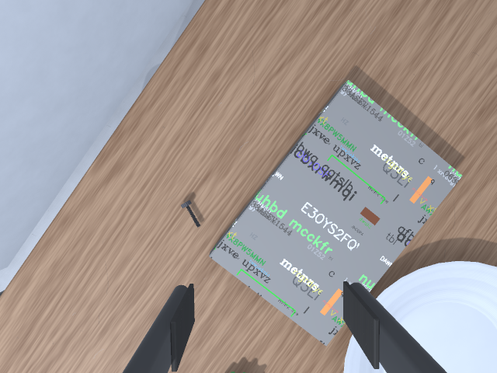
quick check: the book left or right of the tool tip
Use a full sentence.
Horizontally, the book is offset from the gripper to the right.
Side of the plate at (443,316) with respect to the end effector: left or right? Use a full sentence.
Relative to my fingers, the plate is on my right.
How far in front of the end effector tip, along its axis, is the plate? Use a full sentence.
Along the tool axis, the plate sits beyond the tool tip by 256 mm.
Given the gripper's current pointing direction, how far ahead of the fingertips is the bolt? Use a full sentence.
The axial distance from the jaws to the bolt is 239 mm.
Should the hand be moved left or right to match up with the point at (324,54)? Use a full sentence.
To center on the point at (324,54), the arm must translate right.
